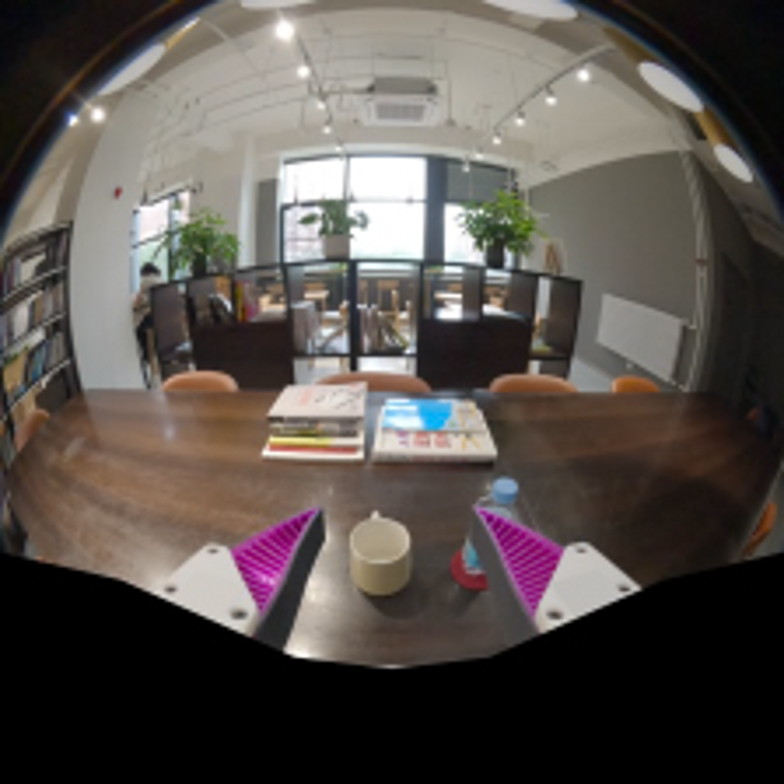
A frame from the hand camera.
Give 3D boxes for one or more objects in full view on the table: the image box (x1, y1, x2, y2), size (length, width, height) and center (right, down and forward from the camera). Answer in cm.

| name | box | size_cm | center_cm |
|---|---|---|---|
| beige mug | [350, 511, 410, 595] | [8.6, 8.0, 8.9] | [-1.7, 23.9, 38.7] |

